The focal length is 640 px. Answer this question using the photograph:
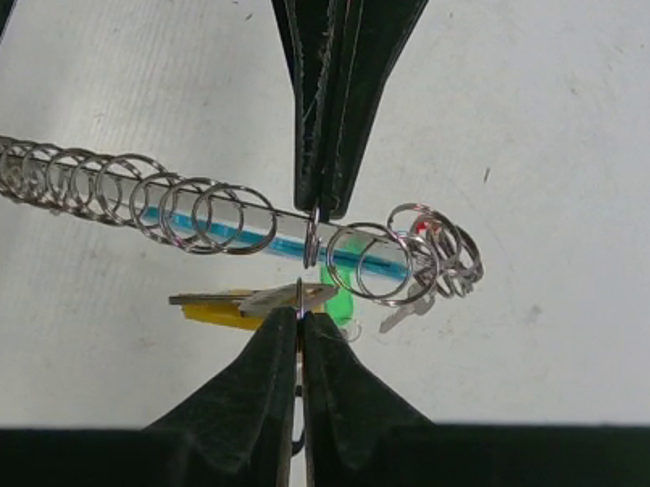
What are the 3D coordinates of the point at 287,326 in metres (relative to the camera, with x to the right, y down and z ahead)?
(-0.008, 0.017, 0.132)

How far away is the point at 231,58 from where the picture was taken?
0.387m

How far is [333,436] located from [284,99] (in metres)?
0.352

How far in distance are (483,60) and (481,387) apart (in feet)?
0.845

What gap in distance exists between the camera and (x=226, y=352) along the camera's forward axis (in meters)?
0.396

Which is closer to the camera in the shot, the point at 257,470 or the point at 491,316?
the point at 257,470

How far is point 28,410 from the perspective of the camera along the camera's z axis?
0.338m

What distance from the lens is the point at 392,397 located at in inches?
3.61

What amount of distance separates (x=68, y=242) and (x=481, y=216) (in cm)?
30.6

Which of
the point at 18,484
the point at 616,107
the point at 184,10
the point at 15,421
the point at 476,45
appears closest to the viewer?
the point at 18,484

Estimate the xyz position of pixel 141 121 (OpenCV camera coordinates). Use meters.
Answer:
(-0.105, -0.070, 0.361)

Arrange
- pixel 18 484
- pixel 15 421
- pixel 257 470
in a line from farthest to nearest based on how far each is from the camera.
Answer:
pixel 15 421 → pixel 257 470 → pixel 18 484

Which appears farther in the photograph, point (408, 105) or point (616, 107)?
point (616, 107)

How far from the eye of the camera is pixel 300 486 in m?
0.428

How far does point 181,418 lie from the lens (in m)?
0.082

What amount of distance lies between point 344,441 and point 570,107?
1.752 feet

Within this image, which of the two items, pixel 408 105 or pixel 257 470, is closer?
pixel 257 470

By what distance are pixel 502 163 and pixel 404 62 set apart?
0.396 feet

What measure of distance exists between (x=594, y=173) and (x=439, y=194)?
17.9cm

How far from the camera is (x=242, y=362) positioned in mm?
107

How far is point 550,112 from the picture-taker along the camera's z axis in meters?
0.534

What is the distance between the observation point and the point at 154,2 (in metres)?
0.361

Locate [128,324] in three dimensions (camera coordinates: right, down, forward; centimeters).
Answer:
(-11.3, 4.7, 36.3)
